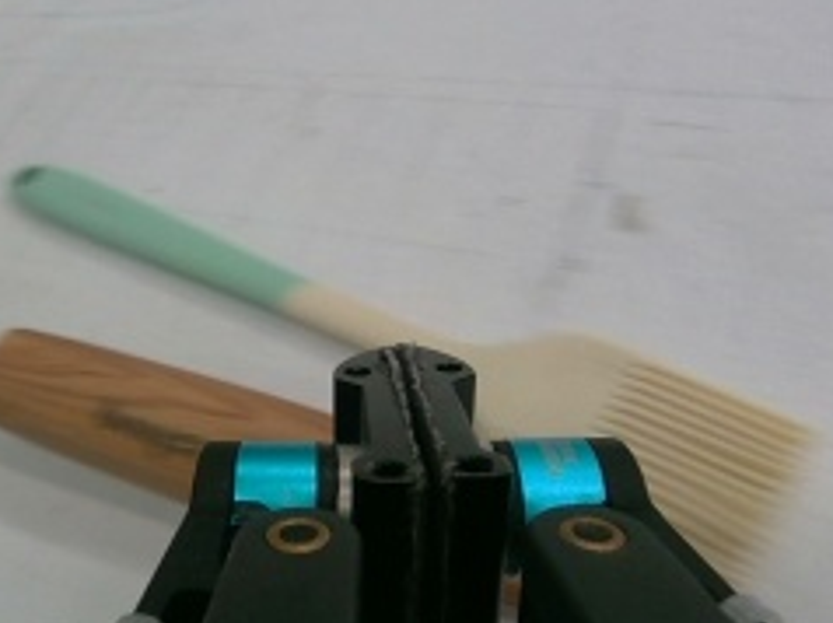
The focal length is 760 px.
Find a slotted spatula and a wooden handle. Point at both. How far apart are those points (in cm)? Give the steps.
Slotted spatula: pixel (572, 386), depth ≈ 13.4 cm
Wooden handle: pixel (124, 411), depth ≈ 13.3 cm
Difference across the image ≈ 7.9 cm
Depth difference = 13.4 - 13.3 = 0.1 cm
Total distance = √(difference across the image² + depth difference²) = √(7.9² + 0.1²) = 7.9 cm
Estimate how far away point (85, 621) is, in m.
0.140
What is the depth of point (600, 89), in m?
0.181
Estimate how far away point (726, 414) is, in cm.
12.4
